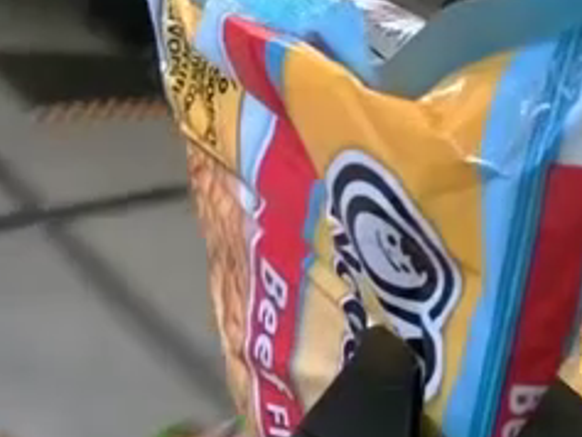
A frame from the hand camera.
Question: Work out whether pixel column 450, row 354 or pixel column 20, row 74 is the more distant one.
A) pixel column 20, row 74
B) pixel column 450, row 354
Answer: A) pixel column 20, row 74

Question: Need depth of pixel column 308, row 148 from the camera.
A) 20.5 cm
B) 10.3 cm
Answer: B) 10.3 cm

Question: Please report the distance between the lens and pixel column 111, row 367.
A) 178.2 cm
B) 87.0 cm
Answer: A) 178.2 cm

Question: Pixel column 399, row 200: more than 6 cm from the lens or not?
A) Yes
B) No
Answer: A) Yes

